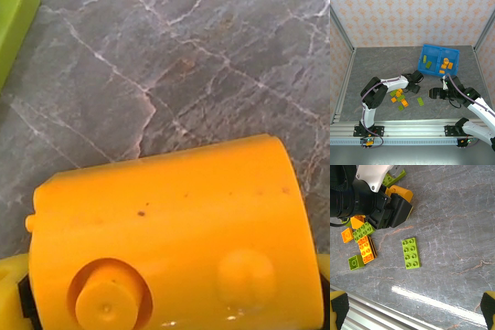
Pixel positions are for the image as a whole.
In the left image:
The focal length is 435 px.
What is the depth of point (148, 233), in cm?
6.7
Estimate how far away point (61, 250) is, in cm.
6.8
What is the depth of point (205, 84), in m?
0.09
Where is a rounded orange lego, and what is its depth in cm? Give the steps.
Position in the image: (170, 256)
Endpoints: (31, 279), (309, 228)
Size in the image = √((309 − 31)² + (279 − 228)²) = 283 px
True size ≈ 4.4 cm
Distance from the camera = focal length × true size ÷ size in the image = 435 × 4.4 ÷ 283 = 6.8 cm
